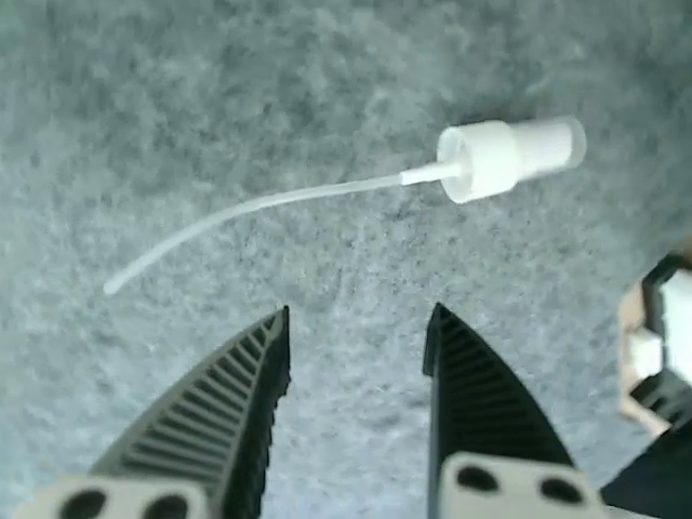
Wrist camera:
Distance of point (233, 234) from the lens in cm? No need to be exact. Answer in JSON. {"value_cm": 16}
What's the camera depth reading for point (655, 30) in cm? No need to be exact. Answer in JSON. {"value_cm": 16}
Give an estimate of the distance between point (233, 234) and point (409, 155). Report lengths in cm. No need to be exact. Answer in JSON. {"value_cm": 6}
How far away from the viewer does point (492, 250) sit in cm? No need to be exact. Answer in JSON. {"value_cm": 18}
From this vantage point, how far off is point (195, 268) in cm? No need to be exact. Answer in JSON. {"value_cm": 16}
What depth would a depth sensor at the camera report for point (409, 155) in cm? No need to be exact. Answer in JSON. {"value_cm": 16}
